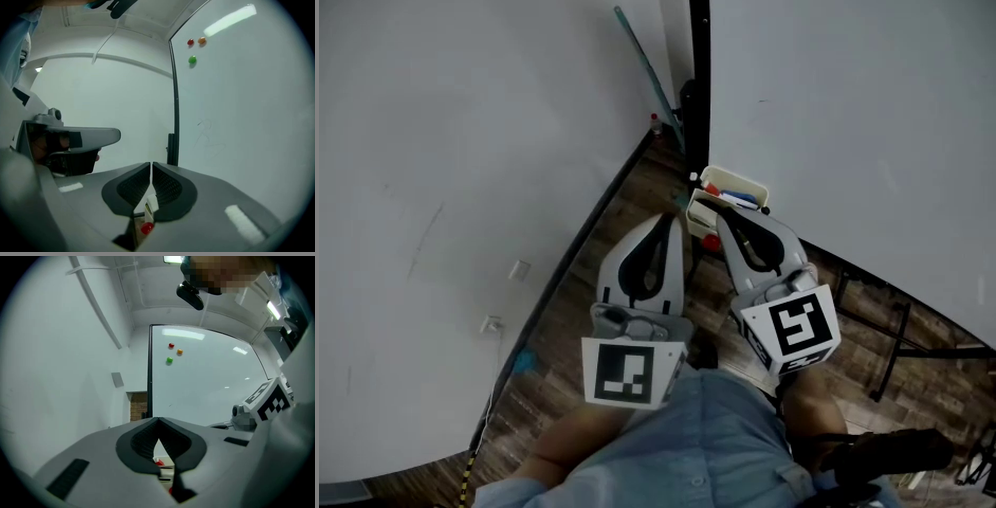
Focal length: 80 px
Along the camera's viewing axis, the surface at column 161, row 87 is 40.3 inches out.
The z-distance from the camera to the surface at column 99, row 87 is 26.0 inches.
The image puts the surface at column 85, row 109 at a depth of 23.1 inches.
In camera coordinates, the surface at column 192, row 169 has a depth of 6.6 inches.
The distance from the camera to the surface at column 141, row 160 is 29.9 inches.
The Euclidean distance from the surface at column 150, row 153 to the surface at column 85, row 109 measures 32.5 inches.
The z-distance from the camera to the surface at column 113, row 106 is 28.1 inches.
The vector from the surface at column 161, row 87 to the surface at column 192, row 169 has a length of 42.4 inches.
